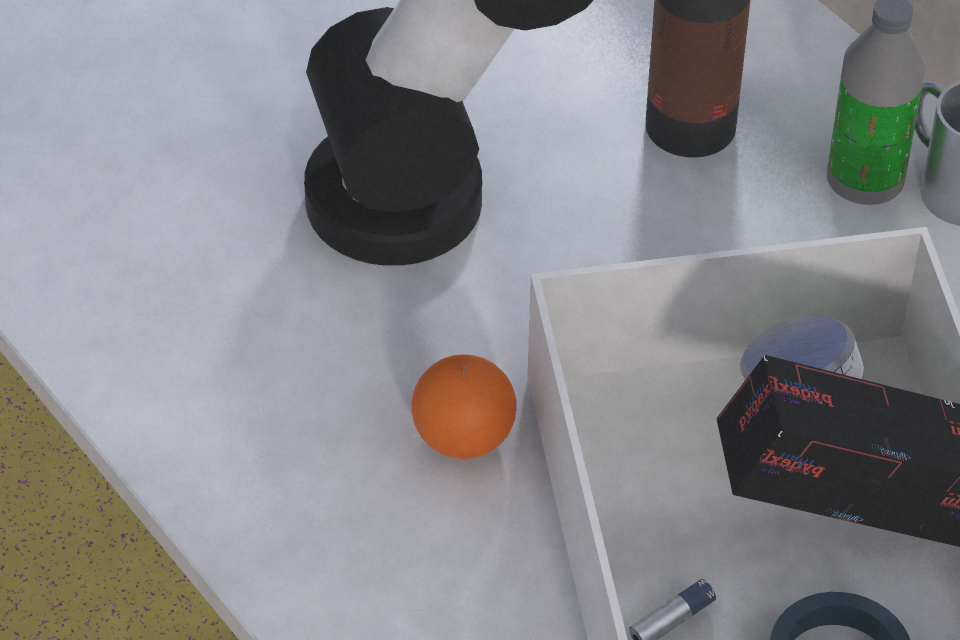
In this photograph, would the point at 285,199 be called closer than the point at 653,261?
No

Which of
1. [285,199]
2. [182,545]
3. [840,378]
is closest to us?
[840,378]

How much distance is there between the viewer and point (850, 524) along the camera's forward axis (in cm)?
194.4

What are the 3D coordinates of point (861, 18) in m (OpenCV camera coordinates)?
(0.351, -0.277, 2.441)

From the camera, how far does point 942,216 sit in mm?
2147

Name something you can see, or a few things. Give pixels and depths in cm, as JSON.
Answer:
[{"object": "battery", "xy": [673, 612], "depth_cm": 186.8}]

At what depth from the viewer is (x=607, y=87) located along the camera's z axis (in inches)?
88.56

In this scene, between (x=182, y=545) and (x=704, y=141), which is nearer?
(x=182, y=545)

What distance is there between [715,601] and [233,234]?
20.19 inches

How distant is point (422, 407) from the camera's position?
194.9cm

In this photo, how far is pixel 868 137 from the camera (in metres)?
2.10

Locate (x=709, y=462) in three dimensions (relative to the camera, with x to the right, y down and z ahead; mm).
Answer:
(171, 106, 1981)

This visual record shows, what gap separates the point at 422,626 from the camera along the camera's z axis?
1886mm

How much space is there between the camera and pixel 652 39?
7.024 ft

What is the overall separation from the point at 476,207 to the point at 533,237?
5.2 cm

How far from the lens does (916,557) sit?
75.79 inches

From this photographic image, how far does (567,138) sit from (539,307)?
31.8 cm

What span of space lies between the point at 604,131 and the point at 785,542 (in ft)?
1.45
